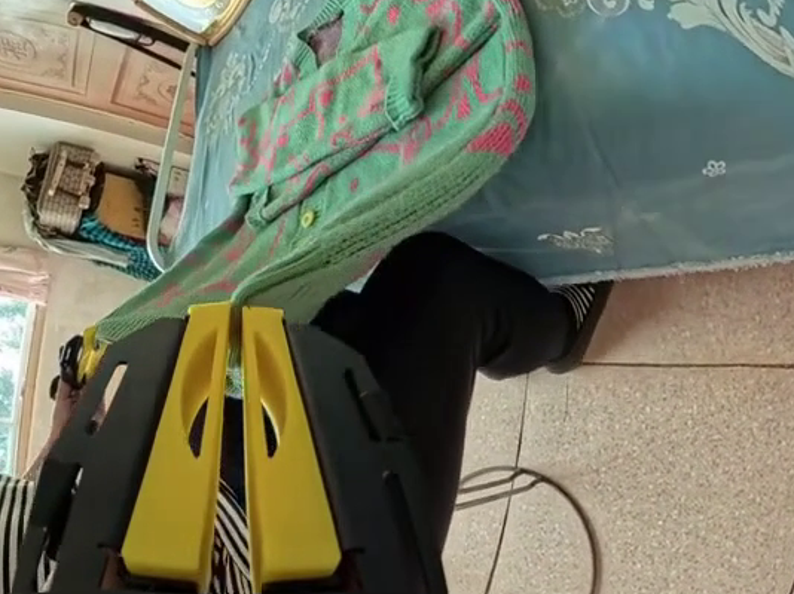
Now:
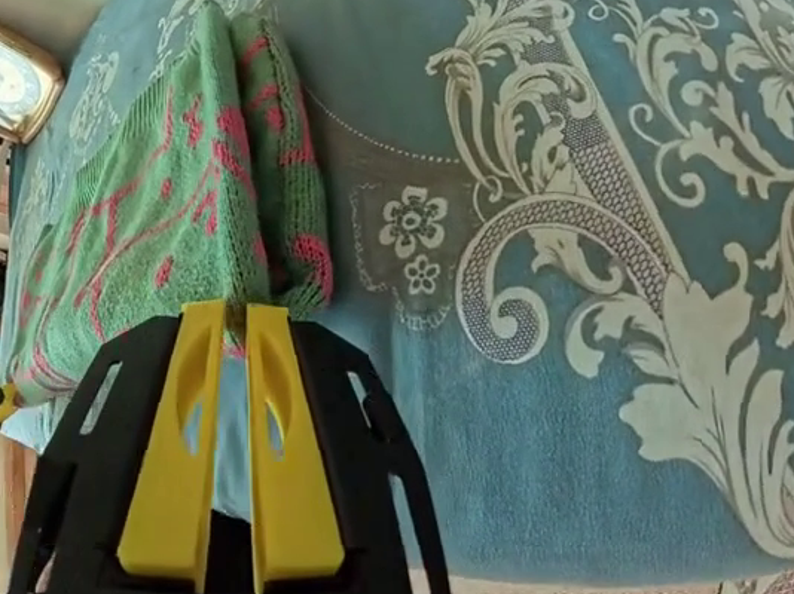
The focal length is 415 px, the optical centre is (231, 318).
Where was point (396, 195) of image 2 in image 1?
out of view
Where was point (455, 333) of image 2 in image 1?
[591, 12]
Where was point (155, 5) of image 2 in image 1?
out of view
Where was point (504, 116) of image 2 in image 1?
out of view
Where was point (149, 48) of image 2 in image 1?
out of view
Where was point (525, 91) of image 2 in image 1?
out of view
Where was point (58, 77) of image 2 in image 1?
out of view
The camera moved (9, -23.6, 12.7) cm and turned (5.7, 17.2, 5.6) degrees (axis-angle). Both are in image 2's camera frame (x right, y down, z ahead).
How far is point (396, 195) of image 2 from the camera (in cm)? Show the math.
In image 1: out of view, so can't triangulate
Depth by eye ≈ 18.4 cm
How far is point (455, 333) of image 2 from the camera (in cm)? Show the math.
In image 1: (591, 12)
Lens distortion: too large to triangulate
Depth by eye ≈ 15.2 cm
